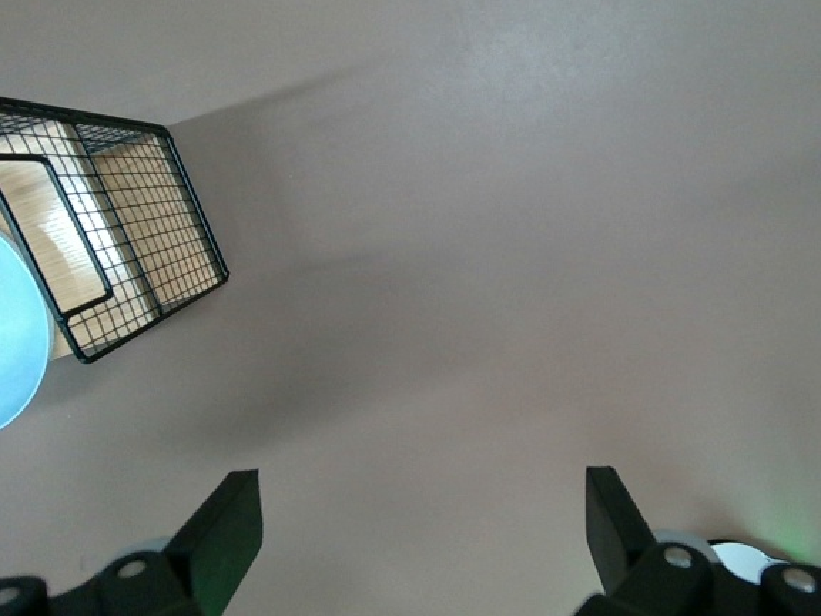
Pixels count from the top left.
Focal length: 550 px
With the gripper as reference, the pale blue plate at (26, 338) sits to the left.
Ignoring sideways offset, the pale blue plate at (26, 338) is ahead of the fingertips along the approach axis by 227 mm.
